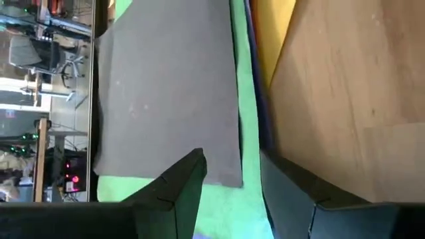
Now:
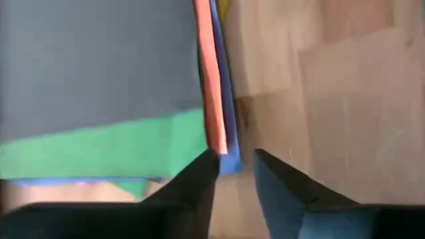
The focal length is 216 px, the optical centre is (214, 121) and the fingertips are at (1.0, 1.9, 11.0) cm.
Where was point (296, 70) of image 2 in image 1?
[360, 146]
